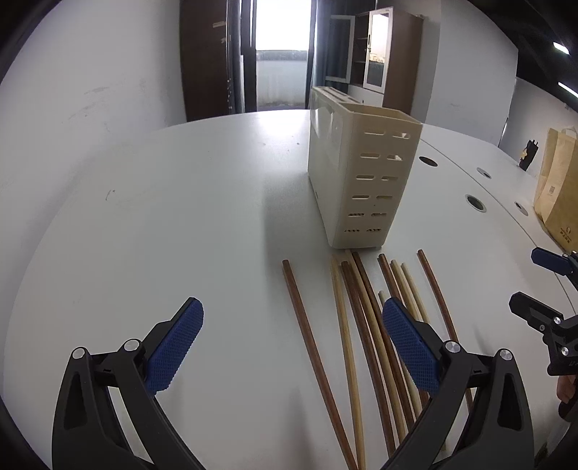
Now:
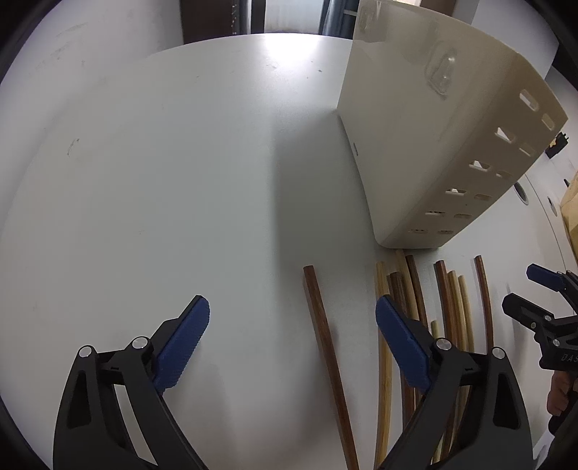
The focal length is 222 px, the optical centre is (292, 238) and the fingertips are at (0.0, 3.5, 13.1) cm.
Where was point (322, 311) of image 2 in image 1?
[300, 303]
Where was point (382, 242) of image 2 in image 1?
[332, 244]
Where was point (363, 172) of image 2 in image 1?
[322, 208]
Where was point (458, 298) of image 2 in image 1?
[402, 281]
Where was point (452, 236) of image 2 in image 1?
[385, 234]
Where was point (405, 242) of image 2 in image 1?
[347, 242]
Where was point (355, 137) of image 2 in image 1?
[316, 187]
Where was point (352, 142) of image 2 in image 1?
[315, 191]
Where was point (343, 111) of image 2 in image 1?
[309, 172]
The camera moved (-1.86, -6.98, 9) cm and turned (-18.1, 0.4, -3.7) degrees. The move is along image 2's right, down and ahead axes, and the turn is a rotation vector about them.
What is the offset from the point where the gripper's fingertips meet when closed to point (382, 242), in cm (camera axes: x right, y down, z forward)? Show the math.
Match in image 1: (332, 244)
Lens distortion: small
Without the rotation = (332, 244) rotated by (18.1, -0.4, 3.7) degrees = (334, 175)
Disparity in y = 175 − 242 = -67 px
Pixels from centre = 175 − 238 = -63 px
Depth = (focal length × move down − pixels from centre × move ahead) / disparity = (222 × (-6.98) − (-63) × 9) / (-67) = (-1549.56 − (-567)) / (-67) = -982.56 / (-67) = 14.7 cm
Right of the camera ≈ 6.3 cm
Down from the camera ≈ 0.3 cm
From the fingertips = (right, down, depth) − fingertips = (6.3, 0.3, 14.7) − (0.0, 3.5, 13.1) = (6.3, -3.2, 1.6) cm
Between the fingers? no
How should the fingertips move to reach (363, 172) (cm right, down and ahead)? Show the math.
Match in image 1: (322, 208)
Lens distortion: too large to triangulate
Depth ≈ 18.0 cm
Right of the camera ≈ 6.1 cm
Down from the camera ≈ -5.7 cm
From the fingertips = (right, down, depth) − fingertips = (6.1, -5.7, 18.0) − (0.0, 3.5, 13.1) = (6.1, -9.2, 4.9) cm
Between the fingers? no
